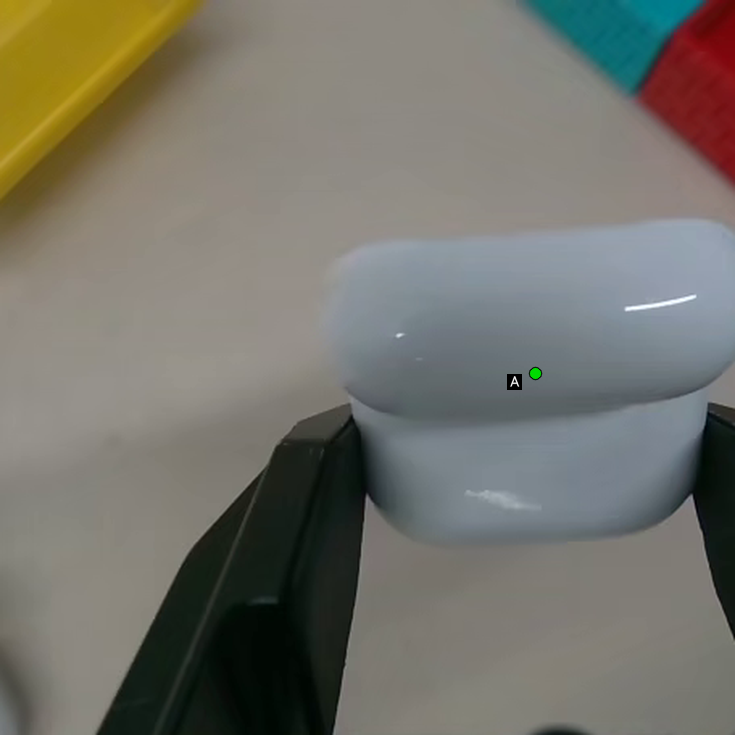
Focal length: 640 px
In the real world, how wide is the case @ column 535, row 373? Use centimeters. Approximately 4.5 centimetres
